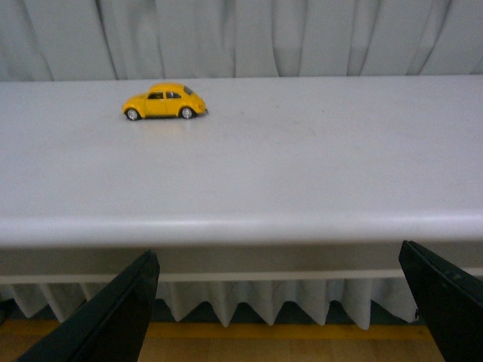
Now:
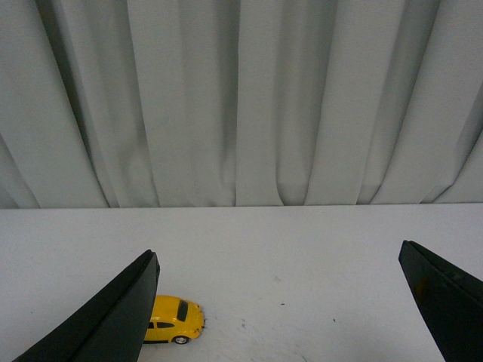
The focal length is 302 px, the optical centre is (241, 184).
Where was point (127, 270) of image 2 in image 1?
on the gripper
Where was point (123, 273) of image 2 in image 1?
on the gripper
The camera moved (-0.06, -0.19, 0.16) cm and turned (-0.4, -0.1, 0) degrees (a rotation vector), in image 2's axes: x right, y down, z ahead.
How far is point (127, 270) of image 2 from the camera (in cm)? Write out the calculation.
Match in image 1: it moves with the camera, so can't triangulate
Estimated depth ≈ 8.6 cm
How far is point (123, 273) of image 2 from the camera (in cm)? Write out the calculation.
Match in image 1: it moves with the camera, so can't triangulate
Estimated depth ≈ 8.5 cm
